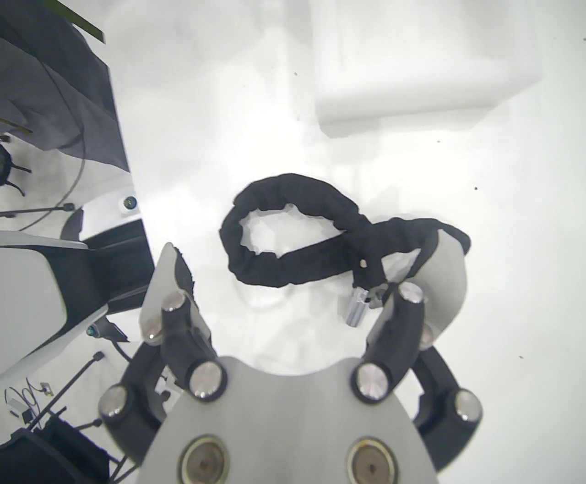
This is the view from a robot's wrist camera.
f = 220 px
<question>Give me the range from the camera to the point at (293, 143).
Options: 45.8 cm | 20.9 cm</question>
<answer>20.9 cm</answer>
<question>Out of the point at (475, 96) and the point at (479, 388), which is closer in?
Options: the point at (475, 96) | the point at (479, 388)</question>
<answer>the point at (475, 96)</answer>
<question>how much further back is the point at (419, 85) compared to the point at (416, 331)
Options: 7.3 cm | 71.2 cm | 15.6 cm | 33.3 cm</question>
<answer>7.3 cm</answer>
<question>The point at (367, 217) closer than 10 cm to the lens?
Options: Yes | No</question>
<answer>No</answer>
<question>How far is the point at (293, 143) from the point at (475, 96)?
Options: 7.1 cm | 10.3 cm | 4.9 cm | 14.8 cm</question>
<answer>14.8 cm</answer>
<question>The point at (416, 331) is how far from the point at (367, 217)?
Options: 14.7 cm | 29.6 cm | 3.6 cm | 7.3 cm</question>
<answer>14.7 cm</answer>
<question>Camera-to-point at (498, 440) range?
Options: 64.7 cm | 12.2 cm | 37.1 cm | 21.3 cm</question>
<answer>21.3 cm</answer>
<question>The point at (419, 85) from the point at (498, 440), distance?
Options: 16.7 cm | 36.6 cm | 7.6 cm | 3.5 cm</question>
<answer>36.6 cm</answer>
